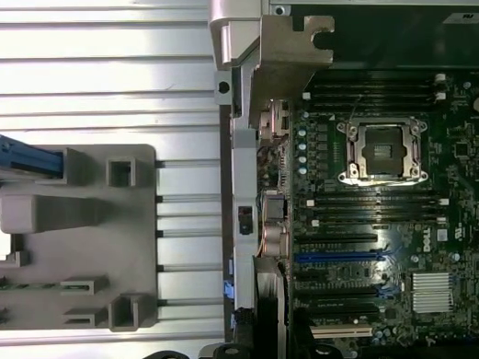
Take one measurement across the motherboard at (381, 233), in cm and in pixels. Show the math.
Physical size ≈ 30.3 cm
Opposite edges: (380, 346), (383, 73)
Apparent size = sqrt((383 - 380)^2 + (346 - 73)^2) = 273 px
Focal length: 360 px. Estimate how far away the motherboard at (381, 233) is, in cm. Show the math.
Distance = focal length * physical size / apparent size = 360 * 30.3 / 273 = 40.0 cm
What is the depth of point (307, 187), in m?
0.401
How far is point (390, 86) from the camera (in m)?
0.400
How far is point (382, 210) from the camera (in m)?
0.403
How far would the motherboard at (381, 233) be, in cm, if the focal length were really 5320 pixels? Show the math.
Distance = focal length * physical size / apparent size = 5320 * 30.3 / 273 = 590.5 cm
